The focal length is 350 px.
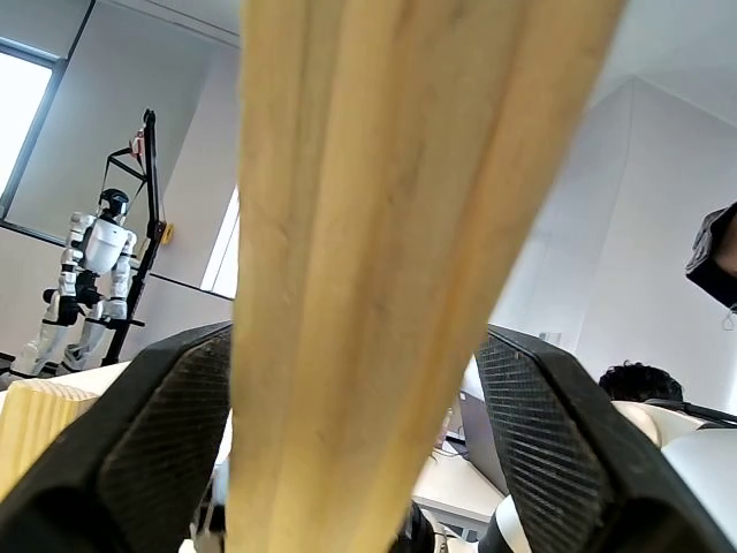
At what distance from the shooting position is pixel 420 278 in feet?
0.186

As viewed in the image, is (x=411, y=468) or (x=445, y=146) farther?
(x=411, y=468)

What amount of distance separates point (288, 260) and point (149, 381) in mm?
35

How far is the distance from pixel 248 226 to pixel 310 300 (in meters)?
0.020

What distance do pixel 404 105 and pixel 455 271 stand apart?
2.5 centimetres

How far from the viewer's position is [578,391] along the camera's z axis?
60mm

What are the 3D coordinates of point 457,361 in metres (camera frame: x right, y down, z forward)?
(0.017, 0.011, 0.065)

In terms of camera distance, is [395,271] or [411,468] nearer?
[395,271]

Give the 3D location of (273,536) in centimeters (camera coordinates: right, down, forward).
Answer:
(-2.4, 6.0, 9.0)

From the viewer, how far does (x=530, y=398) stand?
0.228ft

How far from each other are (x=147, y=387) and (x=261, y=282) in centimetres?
2.7

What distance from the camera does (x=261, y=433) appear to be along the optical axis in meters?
0.073

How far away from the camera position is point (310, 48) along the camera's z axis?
4.9cm

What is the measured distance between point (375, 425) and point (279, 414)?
2.0 centimetres

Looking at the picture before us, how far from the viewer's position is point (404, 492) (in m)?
0.082

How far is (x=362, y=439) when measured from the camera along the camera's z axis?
2.71 inches

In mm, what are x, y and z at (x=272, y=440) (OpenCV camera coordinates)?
(-20, 29, 73)

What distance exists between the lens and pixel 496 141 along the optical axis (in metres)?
0.052

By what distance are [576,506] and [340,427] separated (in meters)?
0.041

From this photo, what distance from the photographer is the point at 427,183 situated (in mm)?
54
